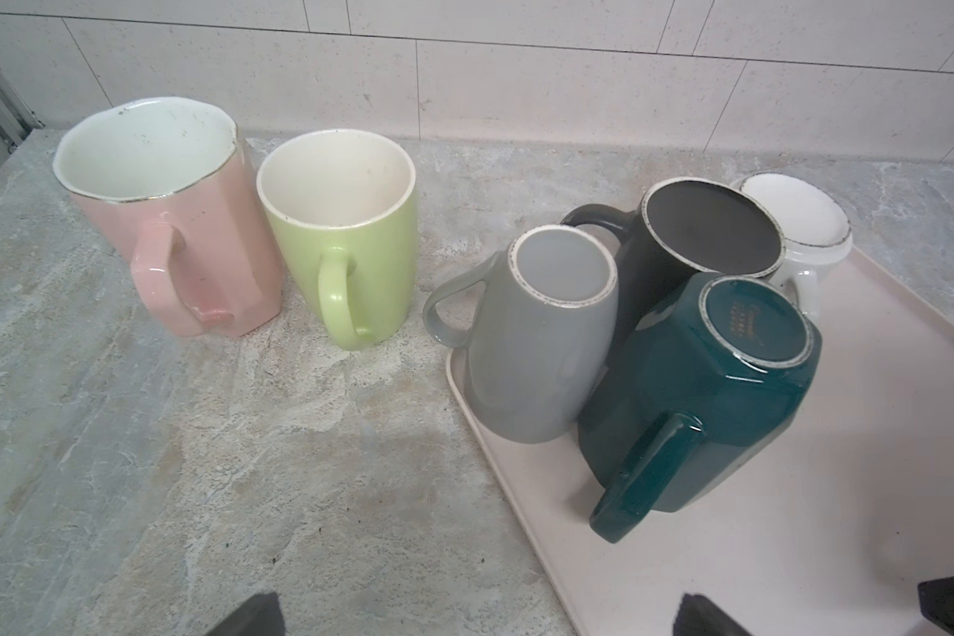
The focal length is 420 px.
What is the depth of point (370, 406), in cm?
27.0
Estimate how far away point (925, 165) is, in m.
0.47
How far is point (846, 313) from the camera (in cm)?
33.9
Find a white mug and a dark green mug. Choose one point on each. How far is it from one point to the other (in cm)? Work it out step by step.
White mug: at (814, 223), depth ~ 26.2 cm
Dark green mug: at (702, 389), depth ~ 17.1 cm
Offset across the image ~ 15.4 cm
Depth offset = 26.2 - 17.1 = 9.1 cm
Distance = sqrt(offset across the image**2 + depth offset**2) = sqrt(15.4**2 + 9.1**2) = 17.9 cm
